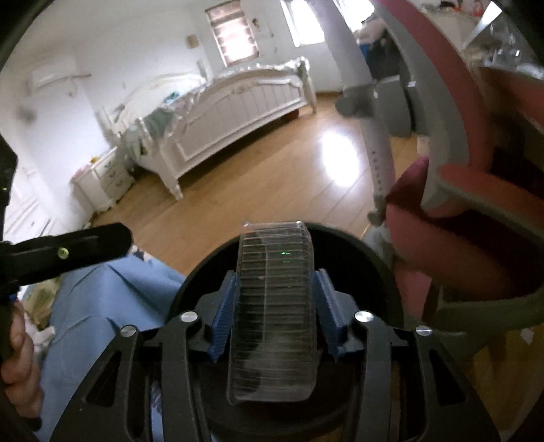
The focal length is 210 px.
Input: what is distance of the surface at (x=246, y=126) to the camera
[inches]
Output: approx. 68.0 in
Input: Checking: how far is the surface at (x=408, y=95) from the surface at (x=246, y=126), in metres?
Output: approx. 1.739 m
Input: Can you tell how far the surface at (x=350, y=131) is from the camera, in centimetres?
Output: approx. 162.1 cm
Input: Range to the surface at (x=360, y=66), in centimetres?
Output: approx. 31.2 cm
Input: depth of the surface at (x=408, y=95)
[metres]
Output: approx. 0.201 m
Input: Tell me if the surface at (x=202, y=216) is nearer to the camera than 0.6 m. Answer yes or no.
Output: no
